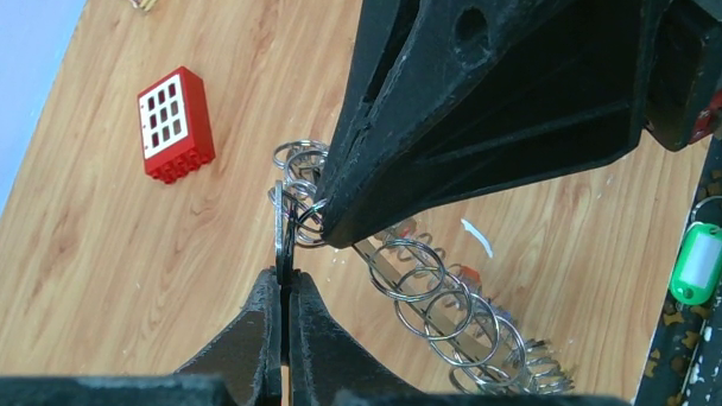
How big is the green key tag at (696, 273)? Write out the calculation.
True size ≈ 4.7 cm
Endpoints: (686, 303), (714, 224)
Size in pixels = √((714 − 686)² + (303 − 224)²) = 84 px
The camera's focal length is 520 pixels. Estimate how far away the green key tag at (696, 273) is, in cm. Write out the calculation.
Distance = focal length × true size ÷ size in pixels = 520 × 4.7 ÷ 84 = 29.1 cm
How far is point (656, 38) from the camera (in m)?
0.09
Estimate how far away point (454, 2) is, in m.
0.08
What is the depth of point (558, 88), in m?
0.11
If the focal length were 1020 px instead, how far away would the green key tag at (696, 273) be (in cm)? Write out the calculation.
Distance = focal length × true size ÷ size in pixels = 1020 × 4.7 ÷ 84 = 57.1 cm
